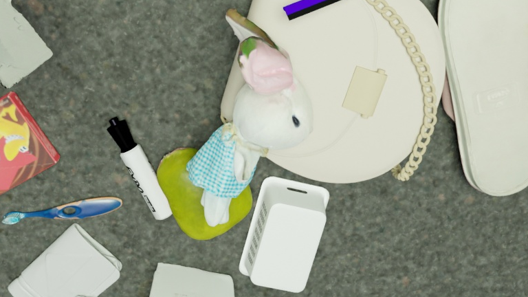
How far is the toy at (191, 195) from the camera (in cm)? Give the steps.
Edge pixels: (162, 159), (244, 217)
Real span ~ 11.3 cm
Apparent span = sqrt((244 - 162)**2 + (217 - 159)**2) = 100 px
Focal length ~ 630 px
Depth = focal length * real span / apparent span = 630 * 11.3 / 100 = 71.2 cm
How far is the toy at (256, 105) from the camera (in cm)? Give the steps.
Edge pixels: (263, 31), (213, 227)
Real span ~ 18.8 cm
Apparent span = sqrt((263 - 213)**2 + (227 - 31)**2) = 202 px
Depth = focal length * real span / apparent span = 630 * 18.8 / 202 = 58.6 cm
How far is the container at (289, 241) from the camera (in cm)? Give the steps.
Edge pixels: (299, 182), (269, 288)
Real span ~ 12.6 cm
Apparent span = sqrt((299 - 269)**2 + (288 - 182)**2) = 110 px
Depth = focal length * real span / apparent span = 630 * 12.6 / 110 = 72.2 cm
